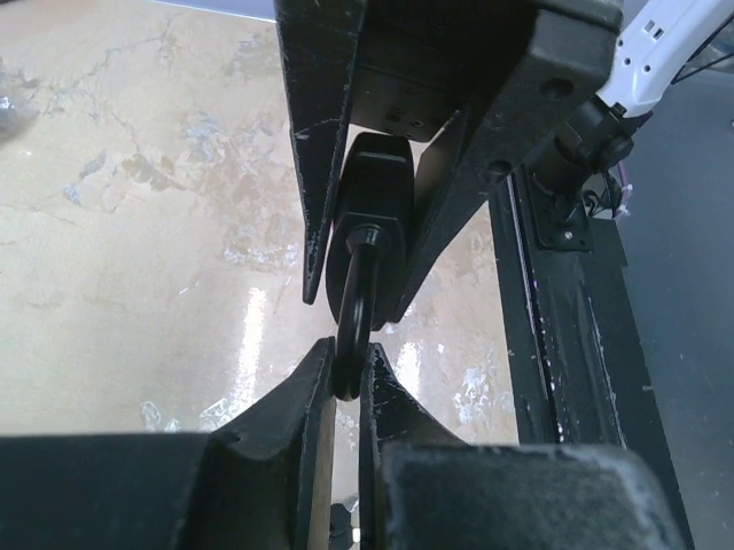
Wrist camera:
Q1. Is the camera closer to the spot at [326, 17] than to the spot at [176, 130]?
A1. Yep

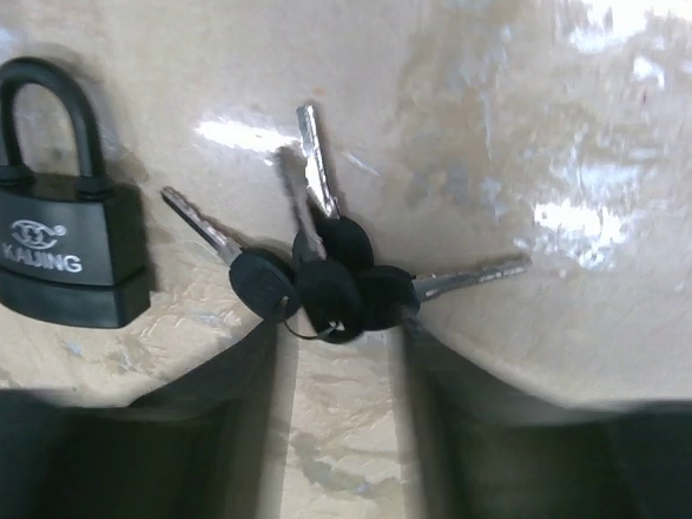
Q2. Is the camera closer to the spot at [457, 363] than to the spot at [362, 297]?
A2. Yep

